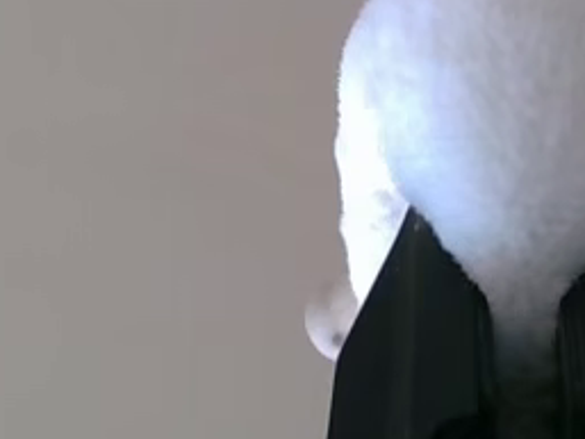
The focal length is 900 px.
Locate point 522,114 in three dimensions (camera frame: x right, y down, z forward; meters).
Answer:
(0.025, -0.011, 0.094)

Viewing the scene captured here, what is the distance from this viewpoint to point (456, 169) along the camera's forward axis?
0.319ft

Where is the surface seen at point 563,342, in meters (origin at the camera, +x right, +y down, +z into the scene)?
(0.027, 0.012, 0.088)

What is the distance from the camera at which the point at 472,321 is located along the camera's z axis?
90 mm

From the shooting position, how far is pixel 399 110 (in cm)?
10.3

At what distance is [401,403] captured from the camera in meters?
0.082

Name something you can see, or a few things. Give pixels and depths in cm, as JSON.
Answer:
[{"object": "whitish pom-pom charm", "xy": [542, 51], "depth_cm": 9.3}]

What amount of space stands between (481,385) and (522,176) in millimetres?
23

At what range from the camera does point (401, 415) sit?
8.1cm

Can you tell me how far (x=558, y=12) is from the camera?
0.306 feet

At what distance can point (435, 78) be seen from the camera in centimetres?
9.9

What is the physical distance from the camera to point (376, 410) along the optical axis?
3.27 inches
